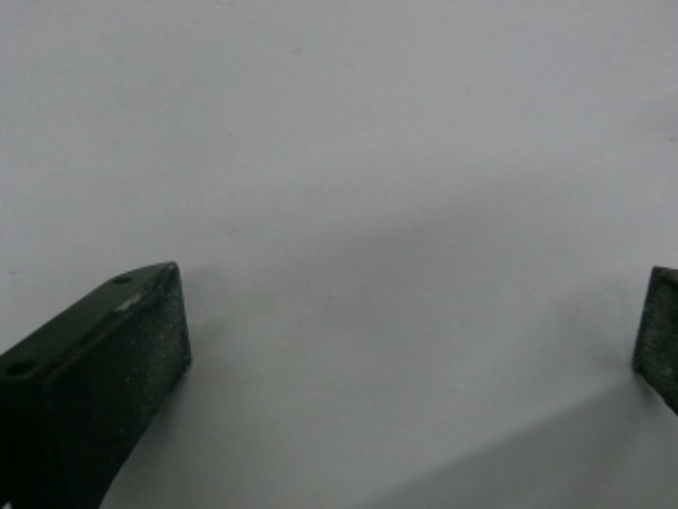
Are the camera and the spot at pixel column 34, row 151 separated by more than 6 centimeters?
yes

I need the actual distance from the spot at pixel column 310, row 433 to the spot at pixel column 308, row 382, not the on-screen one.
My estimate is 1.0 centimeters.

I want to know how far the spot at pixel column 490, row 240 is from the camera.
Its depth is about 10.7 centimeters.

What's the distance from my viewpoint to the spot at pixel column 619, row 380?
The depth is 9.2 centimeters.

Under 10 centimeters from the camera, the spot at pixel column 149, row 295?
yes

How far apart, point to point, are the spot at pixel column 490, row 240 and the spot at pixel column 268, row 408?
I'd say 6.2 centimeters.

